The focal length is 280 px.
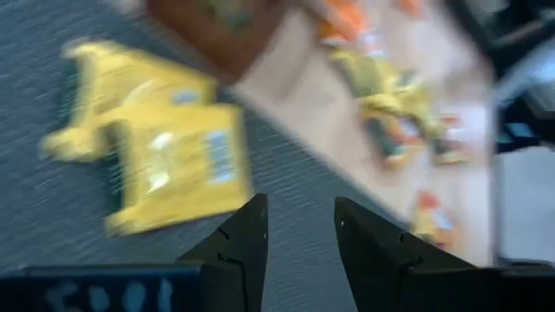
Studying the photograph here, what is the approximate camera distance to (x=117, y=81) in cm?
15.3

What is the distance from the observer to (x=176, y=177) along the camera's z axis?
0.157 m

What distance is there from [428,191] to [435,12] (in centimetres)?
34.2

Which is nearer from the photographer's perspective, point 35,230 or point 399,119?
point 35,230

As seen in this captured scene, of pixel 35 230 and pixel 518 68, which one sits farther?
pixel 518 68

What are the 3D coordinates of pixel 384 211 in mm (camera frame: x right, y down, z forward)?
(94, 47, 252)

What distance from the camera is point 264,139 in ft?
0.662

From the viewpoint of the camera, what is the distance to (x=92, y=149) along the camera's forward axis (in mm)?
139

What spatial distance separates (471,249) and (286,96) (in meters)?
0.274

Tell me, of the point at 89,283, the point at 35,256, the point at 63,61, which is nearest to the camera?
the point at 89,283

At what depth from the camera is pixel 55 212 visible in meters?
0.127

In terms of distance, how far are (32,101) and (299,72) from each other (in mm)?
180

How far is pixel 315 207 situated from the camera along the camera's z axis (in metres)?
0.210

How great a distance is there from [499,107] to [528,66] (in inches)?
3.27

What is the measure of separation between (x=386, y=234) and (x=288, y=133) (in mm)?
148

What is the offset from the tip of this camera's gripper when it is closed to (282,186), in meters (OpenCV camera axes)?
(-0.009, 0.001, 0.089)

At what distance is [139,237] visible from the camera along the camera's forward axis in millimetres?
142

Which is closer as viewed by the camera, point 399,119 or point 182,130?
point 182,130

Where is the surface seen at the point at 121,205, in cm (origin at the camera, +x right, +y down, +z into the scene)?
(-8.0, 2.4, 14.1)

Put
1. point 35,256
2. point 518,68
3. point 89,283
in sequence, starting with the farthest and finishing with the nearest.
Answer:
point 518,68 → point 35,256 → point 89,283

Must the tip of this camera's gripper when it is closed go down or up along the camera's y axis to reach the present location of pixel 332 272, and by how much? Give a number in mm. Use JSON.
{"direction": "down", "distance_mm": 63}

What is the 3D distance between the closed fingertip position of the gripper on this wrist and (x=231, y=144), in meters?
0.087

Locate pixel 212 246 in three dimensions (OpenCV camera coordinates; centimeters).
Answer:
(-1.6, 2.1, 6.6)

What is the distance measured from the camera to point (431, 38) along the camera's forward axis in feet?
1.390

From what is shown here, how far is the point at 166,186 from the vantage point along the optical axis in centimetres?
15.3

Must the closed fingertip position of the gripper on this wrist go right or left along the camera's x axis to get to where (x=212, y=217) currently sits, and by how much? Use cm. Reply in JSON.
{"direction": "left", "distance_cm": 5.0}

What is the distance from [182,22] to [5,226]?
0.148m
